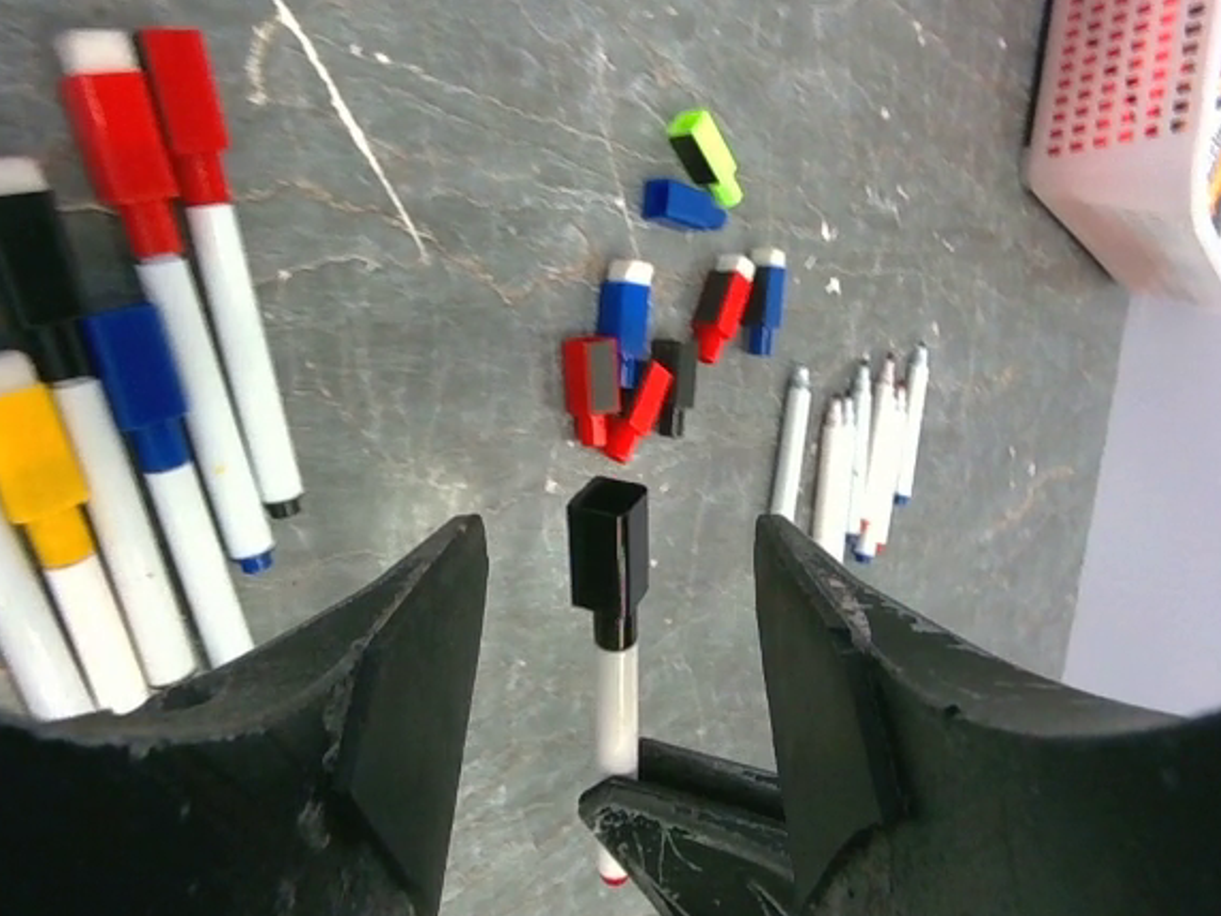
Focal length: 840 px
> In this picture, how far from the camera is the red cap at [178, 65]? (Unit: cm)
Around 16 cm
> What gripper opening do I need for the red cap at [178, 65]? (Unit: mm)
Around 11 mm
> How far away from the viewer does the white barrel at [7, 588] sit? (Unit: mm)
Around 154 mm
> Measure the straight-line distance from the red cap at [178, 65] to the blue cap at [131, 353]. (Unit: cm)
Around 6 cm
